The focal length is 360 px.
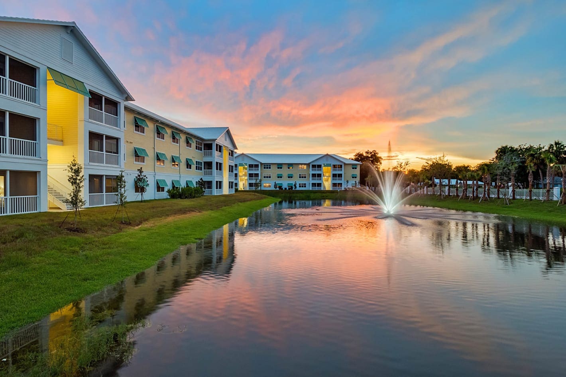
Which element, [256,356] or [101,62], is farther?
[101,62]

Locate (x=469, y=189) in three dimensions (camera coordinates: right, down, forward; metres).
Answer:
(31.27, 0.20, 60.03)

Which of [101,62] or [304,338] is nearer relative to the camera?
[304,338]

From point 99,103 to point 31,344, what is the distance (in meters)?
24.8

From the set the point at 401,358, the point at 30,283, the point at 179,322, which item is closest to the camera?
the point at 401,358

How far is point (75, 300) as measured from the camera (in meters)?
9.80

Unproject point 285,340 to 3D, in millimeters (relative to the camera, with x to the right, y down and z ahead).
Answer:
(46, 3215, 7590)

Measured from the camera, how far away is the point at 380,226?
1081 inches

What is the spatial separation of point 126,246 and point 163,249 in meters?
1.71

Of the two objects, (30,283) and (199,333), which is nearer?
(199,333)

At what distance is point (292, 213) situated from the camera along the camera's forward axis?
40.4m

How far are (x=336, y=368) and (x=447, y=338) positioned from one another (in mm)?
2868

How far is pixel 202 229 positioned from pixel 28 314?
15868mm

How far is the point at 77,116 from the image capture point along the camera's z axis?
24719mm

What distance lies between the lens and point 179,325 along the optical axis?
8344mm

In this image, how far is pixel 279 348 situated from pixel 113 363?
3.09m

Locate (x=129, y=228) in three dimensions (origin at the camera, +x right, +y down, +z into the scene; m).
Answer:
(-8.54, 2.24, 19.92)

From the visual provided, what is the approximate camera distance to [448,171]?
224ft

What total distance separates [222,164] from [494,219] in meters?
39.3

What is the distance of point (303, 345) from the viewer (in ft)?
24.1

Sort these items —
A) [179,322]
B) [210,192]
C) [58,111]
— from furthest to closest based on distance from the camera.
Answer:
[210,192] → [58,111] → [179,322]

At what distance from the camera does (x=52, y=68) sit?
22.0 m

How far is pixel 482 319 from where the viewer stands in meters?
8.75
